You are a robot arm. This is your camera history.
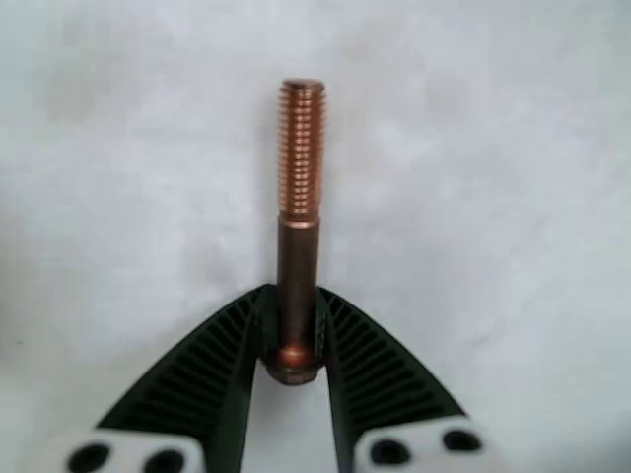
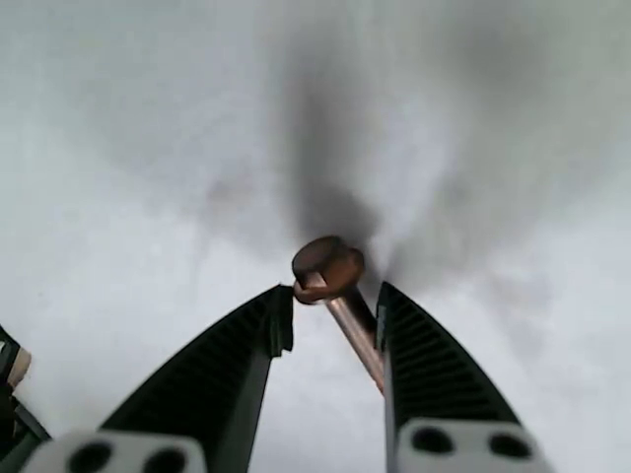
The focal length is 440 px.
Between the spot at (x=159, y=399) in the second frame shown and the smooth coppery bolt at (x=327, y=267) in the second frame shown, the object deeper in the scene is the smooth coppery bolt at (x=327, y=267) in the second frame shown.
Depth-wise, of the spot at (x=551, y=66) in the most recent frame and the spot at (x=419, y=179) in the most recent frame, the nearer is the spot at (x=551, y=66) in the most recent frame.
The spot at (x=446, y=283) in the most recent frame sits 5.0 inches from the camera.
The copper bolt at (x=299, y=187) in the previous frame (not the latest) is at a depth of 4.0 inches.
